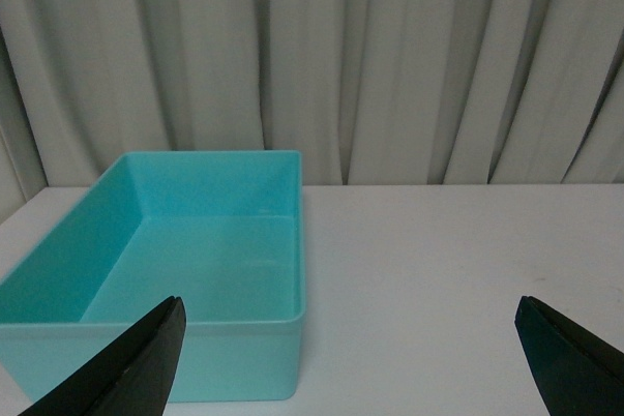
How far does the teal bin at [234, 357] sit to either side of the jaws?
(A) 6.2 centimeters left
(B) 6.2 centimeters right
A
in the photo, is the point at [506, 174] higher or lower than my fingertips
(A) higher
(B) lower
A
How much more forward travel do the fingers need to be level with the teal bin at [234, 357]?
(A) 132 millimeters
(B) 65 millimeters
A
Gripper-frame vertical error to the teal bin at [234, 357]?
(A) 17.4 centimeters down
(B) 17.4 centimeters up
A
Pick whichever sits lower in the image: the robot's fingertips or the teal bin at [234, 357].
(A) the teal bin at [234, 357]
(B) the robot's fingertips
A
